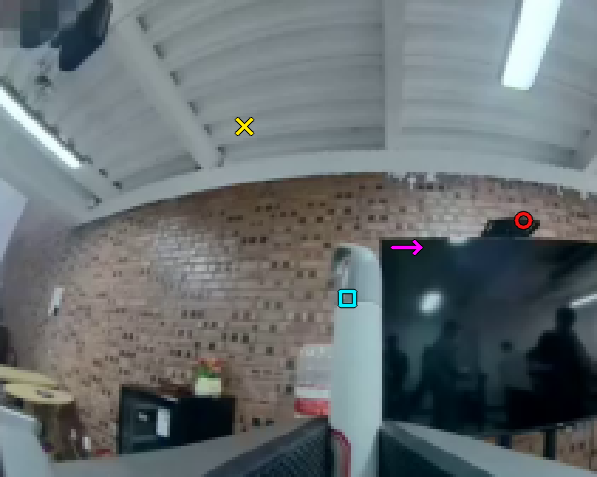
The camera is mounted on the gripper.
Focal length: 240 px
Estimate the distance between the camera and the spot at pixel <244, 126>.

around 2078 mm

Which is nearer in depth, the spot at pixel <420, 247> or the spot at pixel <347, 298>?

the spot at pixel <347, 298>

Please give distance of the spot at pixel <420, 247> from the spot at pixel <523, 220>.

around 523 mm

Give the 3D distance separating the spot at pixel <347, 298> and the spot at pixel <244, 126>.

around 2273 mm

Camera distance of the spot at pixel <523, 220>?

around 759 mm

